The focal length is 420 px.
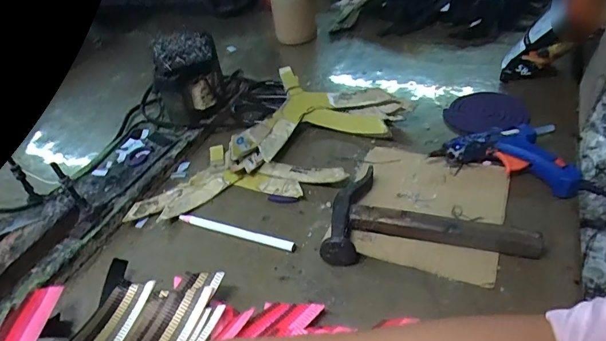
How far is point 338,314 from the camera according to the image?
357mm

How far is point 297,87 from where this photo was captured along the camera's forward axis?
57.3 centimetres

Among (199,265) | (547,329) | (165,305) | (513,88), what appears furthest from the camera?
(513,88)

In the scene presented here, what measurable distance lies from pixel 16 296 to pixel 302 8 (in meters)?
0.603

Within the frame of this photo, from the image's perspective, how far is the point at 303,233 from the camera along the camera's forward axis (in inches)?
16.78

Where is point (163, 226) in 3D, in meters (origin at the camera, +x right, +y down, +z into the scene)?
(-0.152, 0.062, 0.463)

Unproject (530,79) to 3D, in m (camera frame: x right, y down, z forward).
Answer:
(0.322, -0.129, 0.601)

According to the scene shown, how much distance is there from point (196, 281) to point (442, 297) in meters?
0.209

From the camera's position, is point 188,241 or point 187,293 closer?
point 187,293

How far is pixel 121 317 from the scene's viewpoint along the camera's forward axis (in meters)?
0.361

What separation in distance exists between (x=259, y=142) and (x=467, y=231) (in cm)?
26.4

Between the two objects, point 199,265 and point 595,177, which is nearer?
point 199,265

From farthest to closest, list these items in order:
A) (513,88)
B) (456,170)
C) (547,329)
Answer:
(513,88) → (456,170) → (547,329)

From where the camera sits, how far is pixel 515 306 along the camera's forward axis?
0.342 metres

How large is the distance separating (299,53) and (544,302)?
1.974 feet

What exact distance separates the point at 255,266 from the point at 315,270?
0.058 meters

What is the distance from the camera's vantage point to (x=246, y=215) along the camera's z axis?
46.1 centimetres

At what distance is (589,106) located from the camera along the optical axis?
0.465 m

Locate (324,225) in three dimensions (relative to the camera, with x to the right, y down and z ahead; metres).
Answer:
(0.022, 0.057, 0.435)

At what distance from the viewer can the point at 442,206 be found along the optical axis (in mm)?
429

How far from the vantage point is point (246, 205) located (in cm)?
47.2

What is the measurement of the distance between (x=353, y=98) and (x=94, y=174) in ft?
1.126

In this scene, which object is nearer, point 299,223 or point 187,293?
point 187,293
